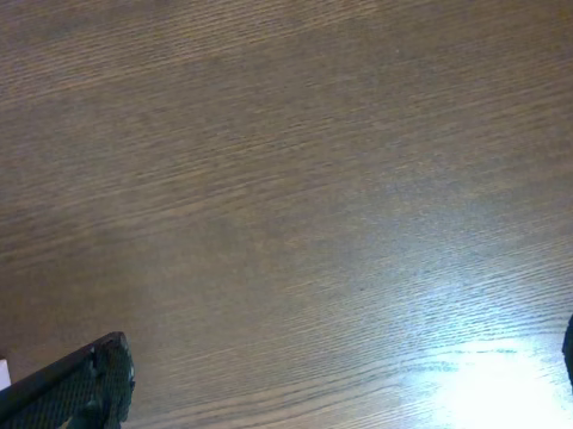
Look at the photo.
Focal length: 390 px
Depth reading at point (4, 151) (metres)?
Answer: 0.272
Depth reading at point (147, 119) (metres)?
Answer: 0.268
Depth reading at point (211, 107) (metres)?
Answer: 0.267
Depth reading at point (114, 278) (metres)?
Answer: 0.285
Depth reading at point (394, 328) (metres)?
Answer: 0.290
Depth reading at point (562, 153) (metres)?
Answer: 0.269
So how far away from us is point (81, 30) in this picture (metres)?
Answer: 0.260
What's the length of the vector from point (211, 107) to point (114, 278) (metres)?
Answer: 0.139
